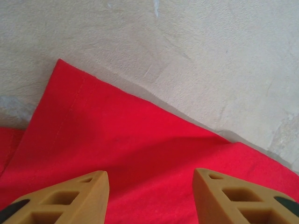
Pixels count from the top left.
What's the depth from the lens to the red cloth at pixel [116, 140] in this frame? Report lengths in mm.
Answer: 121 millimeters
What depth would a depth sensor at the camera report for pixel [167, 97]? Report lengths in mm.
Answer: 140 millimeters
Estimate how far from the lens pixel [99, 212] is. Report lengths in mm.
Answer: 79 millimeters
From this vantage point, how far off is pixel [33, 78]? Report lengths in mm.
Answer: 95 millimeters
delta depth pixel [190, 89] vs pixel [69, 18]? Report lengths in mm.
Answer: 53 millimeters
